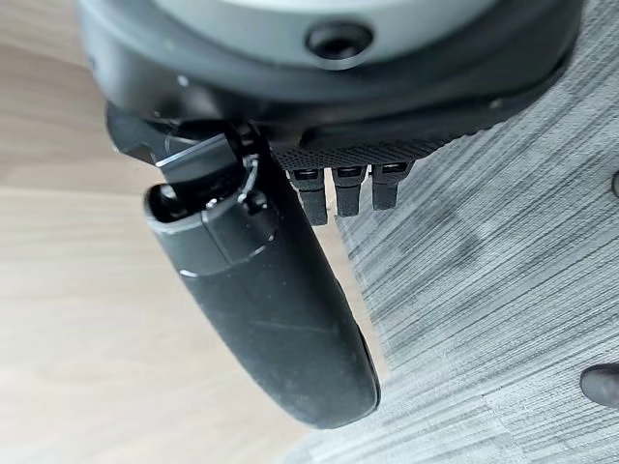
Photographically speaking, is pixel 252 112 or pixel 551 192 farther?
pixel 551 192

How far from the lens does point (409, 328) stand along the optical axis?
2.311 ft

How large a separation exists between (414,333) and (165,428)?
54.5cm

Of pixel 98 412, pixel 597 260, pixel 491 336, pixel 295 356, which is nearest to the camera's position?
pixel 295 356

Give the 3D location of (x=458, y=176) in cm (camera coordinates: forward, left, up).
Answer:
(61.4, -31.5, 13.7)

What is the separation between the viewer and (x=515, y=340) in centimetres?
55.9

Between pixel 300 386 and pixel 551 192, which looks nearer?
pixel 300 386

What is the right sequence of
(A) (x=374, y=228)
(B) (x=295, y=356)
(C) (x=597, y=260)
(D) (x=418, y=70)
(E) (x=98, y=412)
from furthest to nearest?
1. (A) (x=374, y=228)
2. (C) (x=597, y=260)
3. (E) (x=98, y=412)
4. (B) (x=295, y=356)
5. (D) (x=418, y=70)

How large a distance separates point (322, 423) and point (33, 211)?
449 millimetres

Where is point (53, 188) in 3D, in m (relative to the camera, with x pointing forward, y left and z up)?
(0.389, 0.340, 0.072)

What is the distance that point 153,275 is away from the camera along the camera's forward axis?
419mm

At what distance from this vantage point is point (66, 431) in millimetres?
304

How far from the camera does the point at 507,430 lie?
576 mm

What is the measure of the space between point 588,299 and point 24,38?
1051mm

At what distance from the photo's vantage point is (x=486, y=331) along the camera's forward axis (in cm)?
59.2

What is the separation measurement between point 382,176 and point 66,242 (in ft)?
1.36

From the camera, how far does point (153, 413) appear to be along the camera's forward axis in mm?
359

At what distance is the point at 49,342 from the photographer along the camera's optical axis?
323 mm

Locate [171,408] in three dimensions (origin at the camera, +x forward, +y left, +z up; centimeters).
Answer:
(37.3, 17.5, -21.3)

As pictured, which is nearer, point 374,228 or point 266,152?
point 266,152

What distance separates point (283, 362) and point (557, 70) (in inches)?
3.28

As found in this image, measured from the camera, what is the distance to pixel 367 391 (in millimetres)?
88

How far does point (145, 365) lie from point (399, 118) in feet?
1.41
